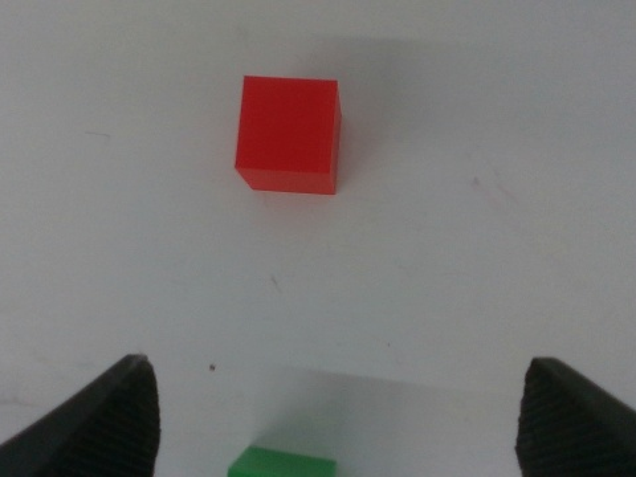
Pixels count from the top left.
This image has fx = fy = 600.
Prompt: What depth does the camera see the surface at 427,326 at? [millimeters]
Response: 337 mm.

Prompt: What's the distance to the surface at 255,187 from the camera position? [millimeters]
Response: 348 mm.

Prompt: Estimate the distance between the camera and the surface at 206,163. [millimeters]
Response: 358 mm.

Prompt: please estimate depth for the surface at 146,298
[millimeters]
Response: 349 mm.

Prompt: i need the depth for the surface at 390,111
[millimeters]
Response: 355 mm.

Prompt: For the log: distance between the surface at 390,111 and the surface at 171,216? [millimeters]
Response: 143 mm.

